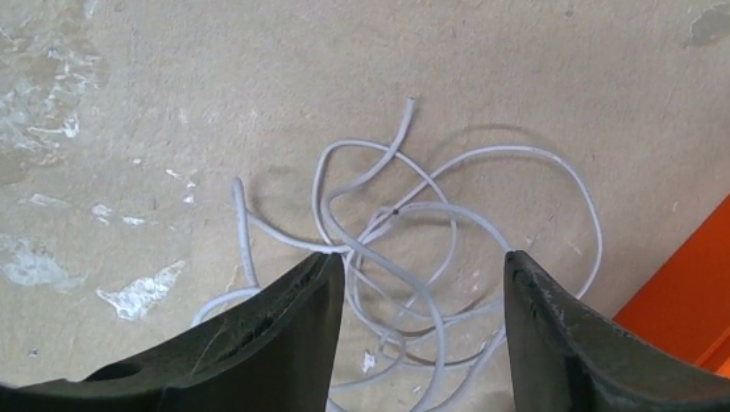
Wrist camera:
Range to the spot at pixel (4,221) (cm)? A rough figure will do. About 22 centimeters.
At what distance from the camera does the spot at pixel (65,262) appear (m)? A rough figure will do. About 0.22 meters.
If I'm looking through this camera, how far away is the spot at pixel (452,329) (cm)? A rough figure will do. About 23 centimeters.
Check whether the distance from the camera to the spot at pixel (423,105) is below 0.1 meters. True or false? False.
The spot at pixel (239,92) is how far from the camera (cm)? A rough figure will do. About 21 centimeters.
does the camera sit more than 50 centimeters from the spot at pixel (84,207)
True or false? False.
